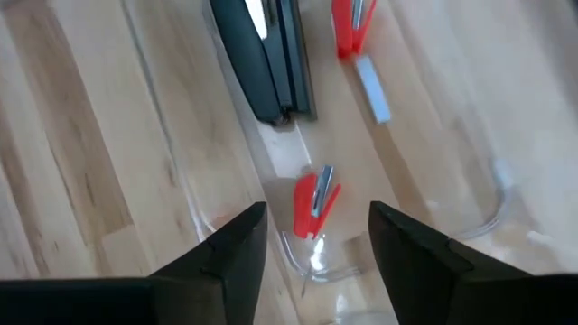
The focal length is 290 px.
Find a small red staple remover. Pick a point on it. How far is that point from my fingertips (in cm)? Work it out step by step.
Where the fingertips would meet: at (323, 213), depth ≈ 10.9 cm
Small red staple remover: at (312, 186), depth ≈ 17.7 cm
Forward = object depth - fingertip depth = 17.7 - 10.9 = 6.8 cm
Right of the fingertips ≈ 0.0 cm
Down from the fingertips ≈ -0.5 cm
Distance = sqrt(forward^2 + right^2 + down^2) = sqrt(6.8^2 + 0.0^2 + (-0.5)^2) = 6.8 cm
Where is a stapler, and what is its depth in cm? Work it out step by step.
Position in the image: (257, 25)
Opposite edges: (232, 65), (306, 52)
Apparent size = sqrt((306 - 232)^2 + (65 - 52)^2) = 75 px
Real size ≈ 4.2 cm
Depth = focal length * real size / apparent size = 290 * 4.2 / 75 = 16.2 cm
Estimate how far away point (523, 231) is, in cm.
17.1
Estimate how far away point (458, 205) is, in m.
0.177
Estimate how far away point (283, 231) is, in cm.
19.2
